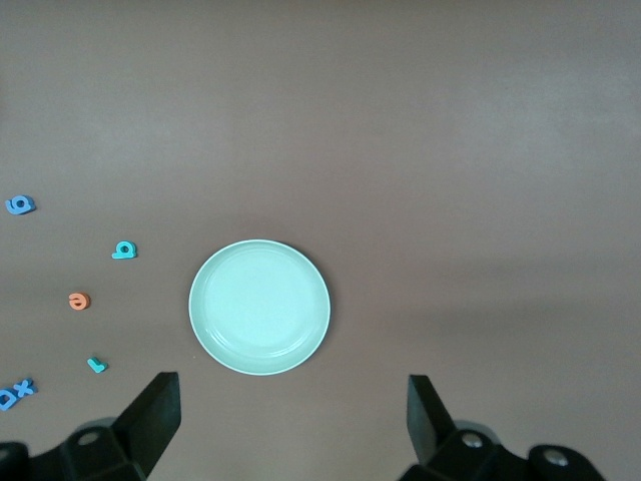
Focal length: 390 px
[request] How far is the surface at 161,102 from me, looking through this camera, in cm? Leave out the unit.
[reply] 52.8
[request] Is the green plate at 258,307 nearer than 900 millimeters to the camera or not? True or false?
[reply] true
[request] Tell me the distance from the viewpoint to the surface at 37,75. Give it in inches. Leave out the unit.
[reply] 20.6
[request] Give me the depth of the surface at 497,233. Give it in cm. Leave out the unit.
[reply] 55.1
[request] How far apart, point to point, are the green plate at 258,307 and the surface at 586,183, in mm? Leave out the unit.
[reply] 497
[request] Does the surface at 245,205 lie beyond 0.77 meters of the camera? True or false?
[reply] false
